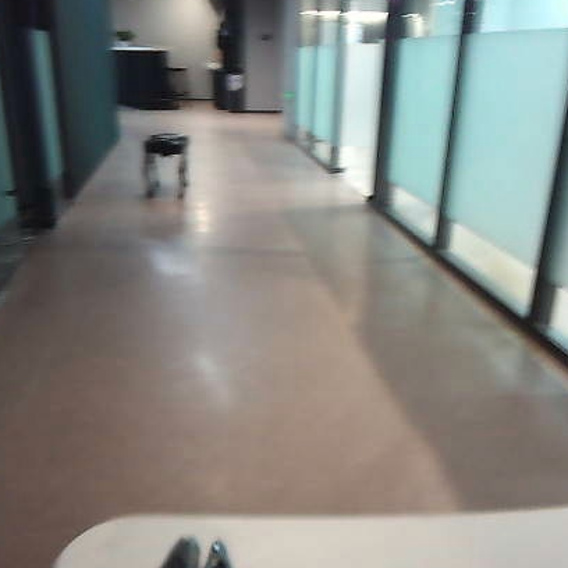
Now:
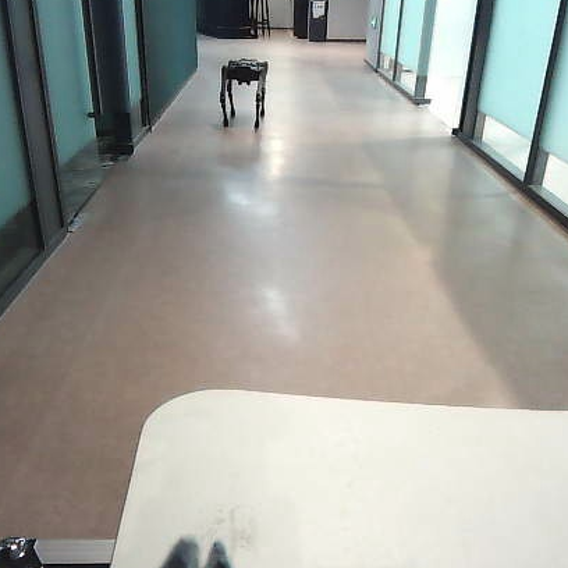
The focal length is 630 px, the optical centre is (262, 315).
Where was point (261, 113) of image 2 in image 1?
[183, 184]
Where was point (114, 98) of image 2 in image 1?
[35, 174]
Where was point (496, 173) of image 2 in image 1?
[406, 238]
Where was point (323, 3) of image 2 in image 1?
[240, 77]
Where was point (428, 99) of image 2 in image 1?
[342, 168]
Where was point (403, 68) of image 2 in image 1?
[317, 139]
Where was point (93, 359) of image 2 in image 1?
[17, 446]
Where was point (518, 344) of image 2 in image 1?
[437, 405]
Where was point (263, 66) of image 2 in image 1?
[184, 139]
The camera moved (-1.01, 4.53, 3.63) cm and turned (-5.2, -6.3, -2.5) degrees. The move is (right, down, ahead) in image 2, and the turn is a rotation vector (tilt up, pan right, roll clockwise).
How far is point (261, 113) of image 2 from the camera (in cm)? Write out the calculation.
Same point in image 1: (183, 184)
Lens distortion: small
With the camera's turn undone = (183, 184) rotated by (5.2, 6.3, 2.5) degrees = (259, 122)
Shift in y = 122 − 113 = 9 px, too small to triangulate
Depth by eye ≈ 436.0 cm
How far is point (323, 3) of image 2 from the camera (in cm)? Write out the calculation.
Same point in image 1: (240, 77)
Lens distortion: small
With the camera's turn undone = (240, 77) rotated by (5.2, 6.3, 2.5) degrees = (322, 9)
Shift in y = 9 − 3 = 6 px, too small to triangulate
Depth by eye ≈ 639.0 cm
